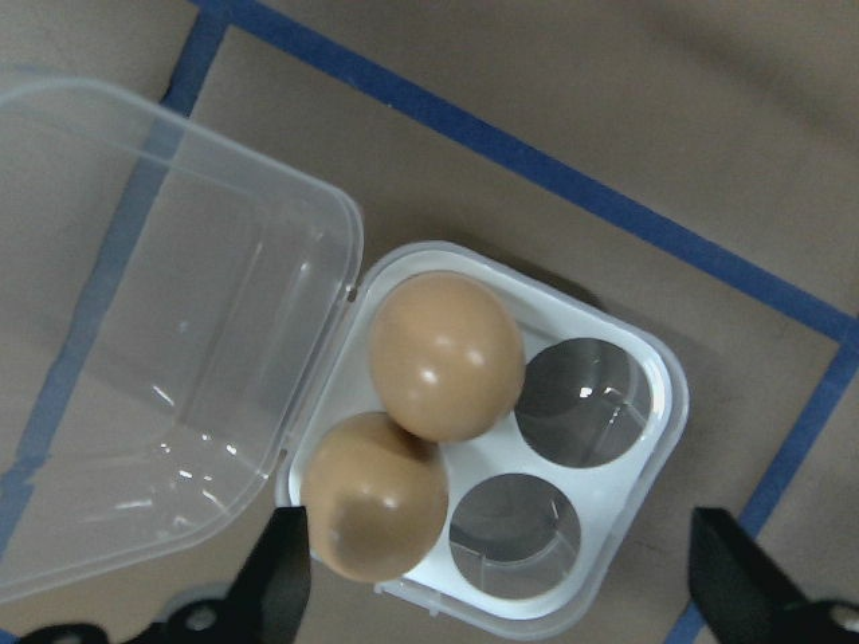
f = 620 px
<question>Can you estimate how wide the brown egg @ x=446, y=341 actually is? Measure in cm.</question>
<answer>3.9</answer>
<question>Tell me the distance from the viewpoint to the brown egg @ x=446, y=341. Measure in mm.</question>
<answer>148</answer>
